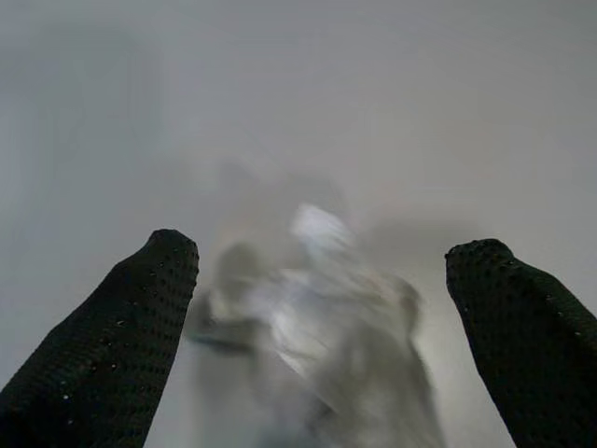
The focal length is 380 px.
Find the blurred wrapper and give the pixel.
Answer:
(317, 318)

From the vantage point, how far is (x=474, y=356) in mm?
87

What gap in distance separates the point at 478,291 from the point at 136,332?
0.233ft

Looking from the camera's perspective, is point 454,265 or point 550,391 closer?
point 550,391

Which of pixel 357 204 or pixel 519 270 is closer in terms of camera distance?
pixel 519 270

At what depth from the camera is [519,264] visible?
77 mm

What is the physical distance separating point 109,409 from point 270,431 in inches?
2.42

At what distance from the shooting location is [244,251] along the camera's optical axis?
128 millimetres

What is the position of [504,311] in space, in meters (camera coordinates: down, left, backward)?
(0.019, -0.040, -0.075)

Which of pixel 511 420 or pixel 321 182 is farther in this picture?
pixel 321 182

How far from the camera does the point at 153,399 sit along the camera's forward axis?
7.0cm

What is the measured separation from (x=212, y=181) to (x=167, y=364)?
0.078 meters

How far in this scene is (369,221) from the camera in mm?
132

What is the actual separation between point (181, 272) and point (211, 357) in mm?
40

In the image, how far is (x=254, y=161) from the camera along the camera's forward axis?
14.6 cm

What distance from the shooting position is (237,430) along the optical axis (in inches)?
4.20

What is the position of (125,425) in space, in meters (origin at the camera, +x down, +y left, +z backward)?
(0.034, 0.029, -0.062)

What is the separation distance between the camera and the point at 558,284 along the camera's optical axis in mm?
70
